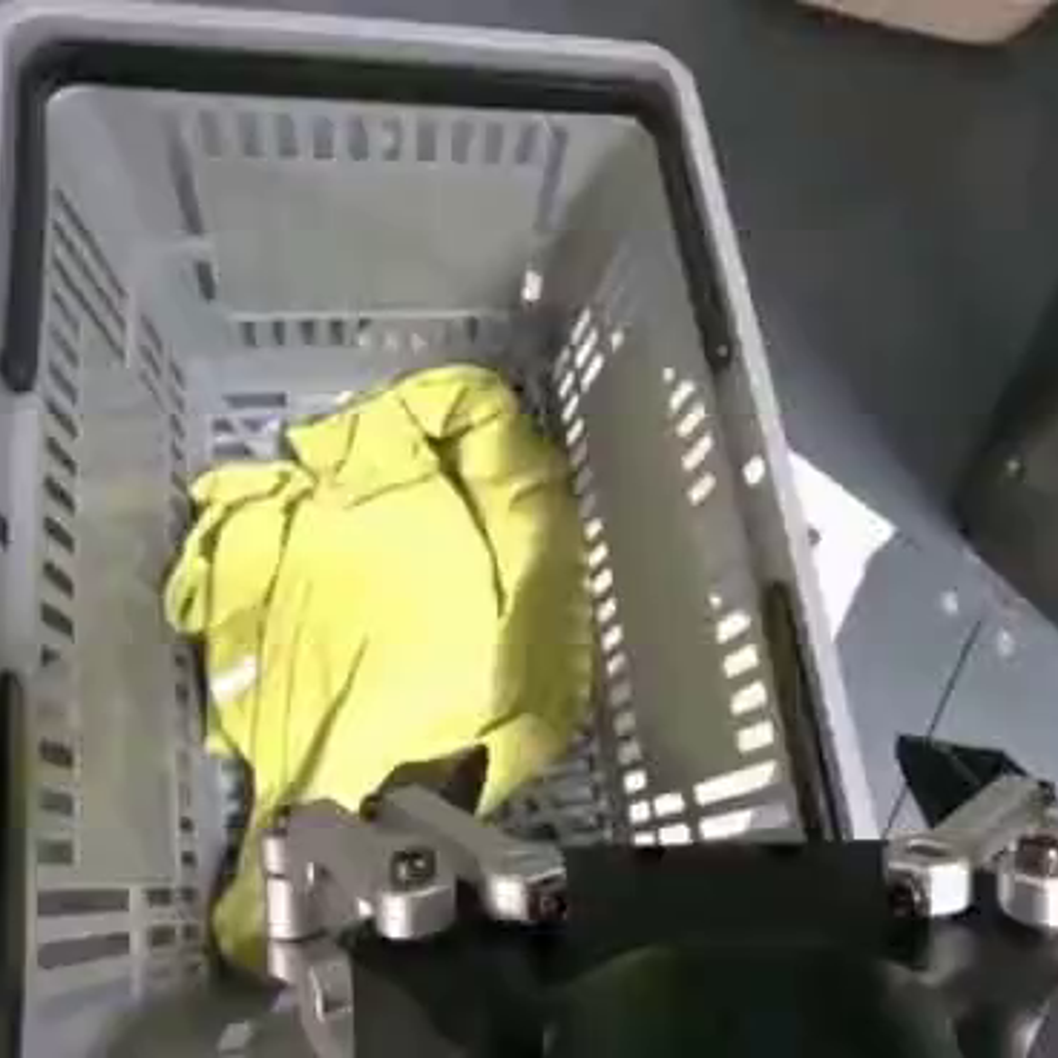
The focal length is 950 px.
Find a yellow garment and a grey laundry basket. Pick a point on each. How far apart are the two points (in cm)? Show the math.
Yellow garment: pixel (375, 585), depth ≈ 52.2 cm
Grey laundry basket: pixel (297, 208), depth ≈ 49.7 cm
Difference across the image ≈ 20.2 cm
Depth difference = 52.2 - 49.7 = 2.5 cm
Straight-line distance = √(difference across the image² + depth difference²) = √(20.2² + 2.5²) = 20.4 cm
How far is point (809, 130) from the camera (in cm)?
82.0
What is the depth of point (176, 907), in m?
0.450
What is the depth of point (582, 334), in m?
0.590
